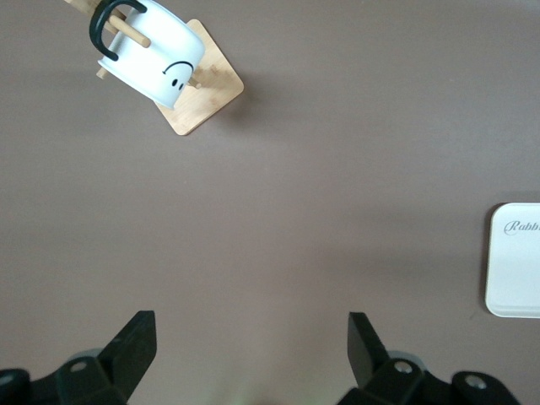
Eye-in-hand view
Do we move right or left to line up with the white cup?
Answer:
left
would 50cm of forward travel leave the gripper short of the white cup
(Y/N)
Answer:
N
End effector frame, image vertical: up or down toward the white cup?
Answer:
up
